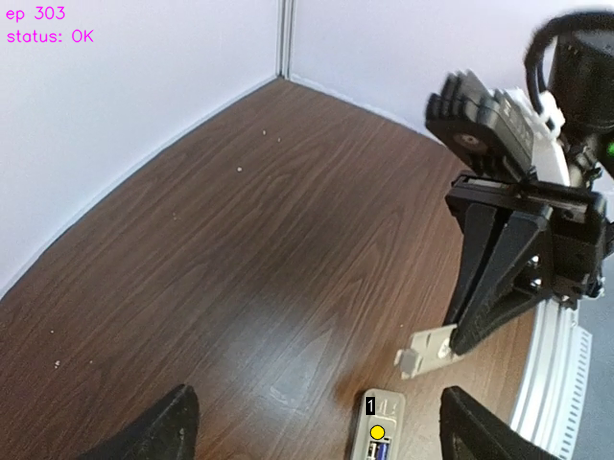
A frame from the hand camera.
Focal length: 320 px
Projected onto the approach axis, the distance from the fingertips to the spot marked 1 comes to 4.8 inches.
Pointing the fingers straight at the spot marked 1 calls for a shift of 2.5 inches right and 8.6 inches down.
